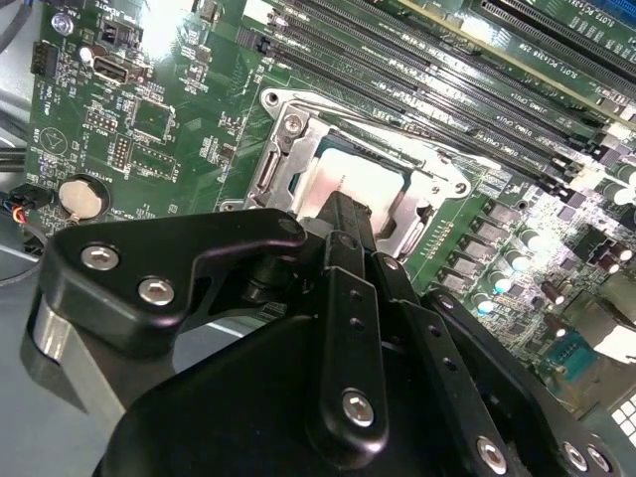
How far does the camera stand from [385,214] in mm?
183

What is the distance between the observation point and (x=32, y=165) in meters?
0.187

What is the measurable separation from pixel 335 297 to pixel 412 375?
0.97 inches

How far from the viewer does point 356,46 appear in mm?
158

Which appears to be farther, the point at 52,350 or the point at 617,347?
the point at 617,347

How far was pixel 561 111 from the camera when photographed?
6.61 inches

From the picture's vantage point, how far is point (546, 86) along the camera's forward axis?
0.164 m

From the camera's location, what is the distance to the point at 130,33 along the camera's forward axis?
160mm

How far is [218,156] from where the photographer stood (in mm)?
182

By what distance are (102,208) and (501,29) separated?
19.4cm

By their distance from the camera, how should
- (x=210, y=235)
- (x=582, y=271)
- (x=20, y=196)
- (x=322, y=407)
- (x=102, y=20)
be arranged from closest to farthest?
(x=322, y=407), (x=210, y=235), (x=102, y=20), (x=20, y=196), (x=582, y=271)

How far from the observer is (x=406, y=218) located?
0.589 feet

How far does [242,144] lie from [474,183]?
0.359 ft

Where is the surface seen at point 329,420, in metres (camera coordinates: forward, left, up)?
(0.061, -0.002, -0.029)

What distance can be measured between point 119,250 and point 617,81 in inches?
7.55

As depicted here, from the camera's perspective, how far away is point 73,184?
0.184 meters

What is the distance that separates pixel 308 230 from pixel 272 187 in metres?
0.055

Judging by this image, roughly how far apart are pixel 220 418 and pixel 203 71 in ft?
0.486

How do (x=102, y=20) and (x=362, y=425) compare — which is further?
(x=102, y=20)

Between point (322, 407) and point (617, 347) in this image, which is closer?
point (322, 407)

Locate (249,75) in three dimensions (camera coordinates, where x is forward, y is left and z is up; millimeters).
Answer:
(166, 28, 68)

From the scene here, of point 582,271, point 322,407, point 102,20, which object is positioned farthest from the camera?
point 582,271

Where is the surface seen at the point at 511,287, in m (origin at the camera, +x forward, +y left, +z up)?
(0.210, -0.104, -0.028)
